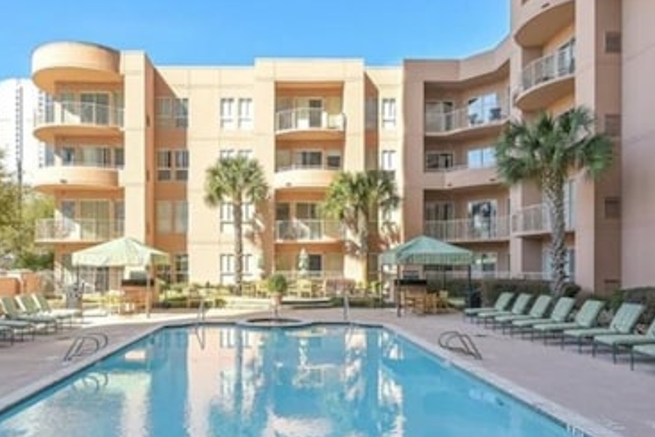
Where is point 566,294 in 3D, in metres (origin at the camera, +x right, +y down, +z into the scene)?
(7.36, 2.40, 18.91)

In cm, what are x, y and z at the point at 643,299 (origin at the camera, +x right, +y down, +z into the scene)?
(783, 207, 1532)

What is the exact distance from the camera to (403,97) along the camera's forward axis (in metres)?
33.0

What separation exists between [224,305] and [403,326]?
1031 cm

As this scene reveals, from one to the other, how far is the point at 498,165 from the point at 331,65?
15.0 m

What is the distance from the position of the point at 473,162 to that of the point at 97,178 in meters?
19.7

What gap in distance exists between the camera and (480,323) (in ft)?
65.0

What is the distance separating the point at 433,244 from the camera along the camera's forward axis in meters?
21.7

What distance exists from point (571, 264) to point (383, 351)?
10.7m

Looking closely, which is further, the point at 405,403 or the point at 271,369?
the point at 271,369

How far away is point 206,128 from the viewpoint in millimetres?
32590

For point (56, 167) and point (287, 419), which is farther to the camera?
point (56, 167)

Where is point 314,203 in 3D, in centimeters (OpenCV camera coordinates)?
(-79, -78, 3283)

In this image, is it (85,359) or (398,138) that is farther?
(398,138)

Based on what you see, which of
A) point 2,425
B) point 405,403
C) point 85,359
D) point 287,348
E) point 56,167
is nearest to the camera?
point 2,425

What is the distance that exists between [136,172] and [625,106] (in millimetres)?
21770

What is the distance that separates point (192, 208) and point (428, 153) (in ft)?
43.6

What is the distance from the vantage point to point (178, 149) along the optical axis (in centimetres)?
3259

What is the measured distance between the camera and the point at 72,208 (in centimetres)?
3085

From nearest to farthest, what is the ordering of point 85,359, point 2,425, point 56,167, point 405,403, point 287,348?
1. point 2,425
2. point 405,403
3. point 85,359
4. point 287,348
5. point 56,167

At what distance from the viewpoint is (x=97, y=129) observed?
30134 millimetres

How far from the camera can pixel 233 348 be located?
49.9 feet

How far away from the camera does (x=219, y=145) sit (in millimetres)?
32344
